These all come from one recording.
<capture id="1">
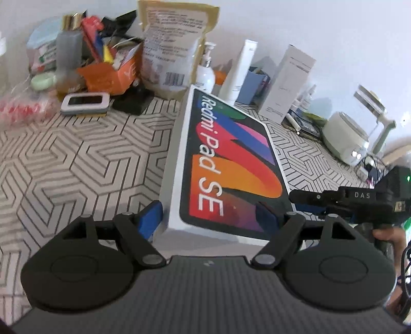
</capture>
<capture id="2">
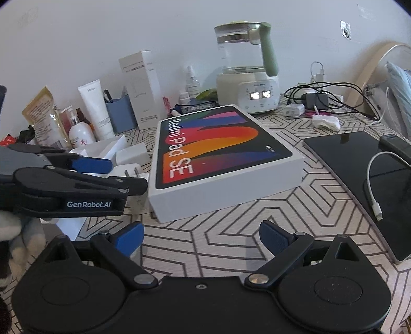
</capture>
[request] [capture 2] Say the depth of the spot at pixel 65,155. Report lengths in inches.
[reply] Approx. 6.5 inches.
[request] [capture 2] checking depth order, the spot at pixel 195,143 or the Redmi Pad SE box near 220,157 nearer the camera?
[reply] The Redmi Pad SE box near 220,157.
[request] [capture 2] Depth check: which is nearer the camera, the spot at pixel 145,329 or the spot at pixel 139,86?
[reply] The spot at pixel 145,329.
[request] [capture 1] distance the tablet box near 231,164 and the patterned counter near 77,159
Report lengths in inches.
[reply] Approx. 8.6 inches.
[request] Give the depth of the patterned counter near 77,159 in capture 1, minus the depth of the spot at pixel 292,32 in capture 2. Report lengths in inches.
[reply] -11.9 inches.
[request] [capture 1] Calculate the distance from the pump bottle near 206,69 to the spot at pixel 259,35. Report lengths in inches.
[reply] Approx. 8.4 inches.
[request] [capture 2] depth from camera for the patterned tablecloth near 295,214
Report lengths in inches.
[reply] Approx. 7.3 inches.
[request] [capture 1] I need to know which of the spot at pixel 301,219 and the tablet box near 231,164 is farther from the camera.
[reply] The tablet box near 231,164.
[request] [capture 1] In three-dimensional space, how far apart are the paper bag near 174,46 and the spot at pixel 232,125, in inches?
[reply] Approx. 8.5 inches.
